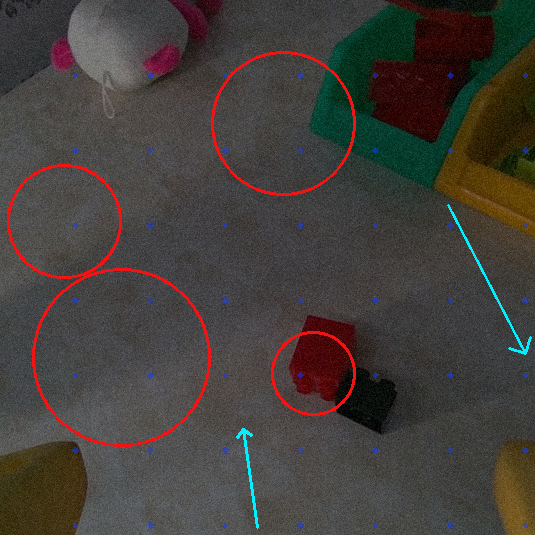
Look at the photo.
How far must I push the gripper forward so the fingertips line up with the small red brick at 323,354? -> approximately 167 mm
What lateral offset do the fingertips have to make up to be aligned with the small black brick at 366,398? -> right: 45 mm
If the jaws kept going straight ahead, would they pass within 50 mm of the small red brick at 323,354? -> no
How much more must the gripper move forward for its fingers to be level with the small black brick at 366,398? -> approximately 145 mm
